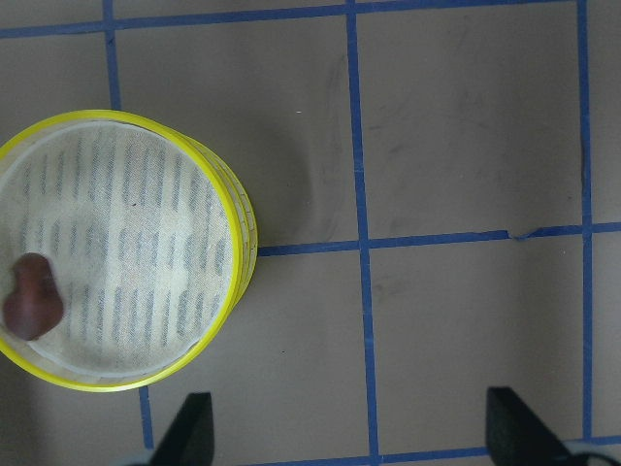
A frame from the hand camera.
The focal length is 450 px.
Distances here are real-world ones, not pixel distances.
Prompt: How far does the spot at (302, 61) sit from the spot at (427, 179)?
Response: 17.5 centimetres

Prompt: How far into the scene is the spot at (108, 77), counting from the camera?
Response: 45.1 centimetres

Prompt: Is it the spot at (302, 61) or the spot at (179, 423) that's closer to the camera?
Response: The spot at (179, 423)

